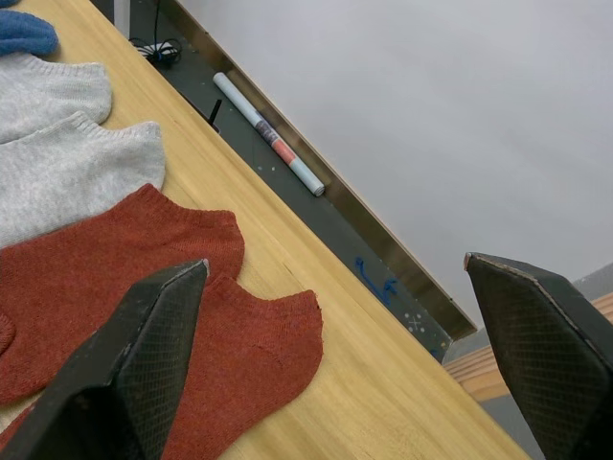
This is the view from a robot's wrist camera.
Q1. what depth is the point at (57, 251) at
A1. 22.9 cm

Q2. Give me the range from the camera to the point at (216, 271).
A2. 26.1 cm

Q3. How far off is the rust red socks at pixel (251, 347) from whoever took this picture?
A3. 23.5 cm

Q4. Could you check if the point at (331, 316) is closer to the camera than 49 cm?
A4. Yes

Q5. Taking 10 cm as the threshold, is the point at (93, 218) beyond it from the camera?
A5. Yes

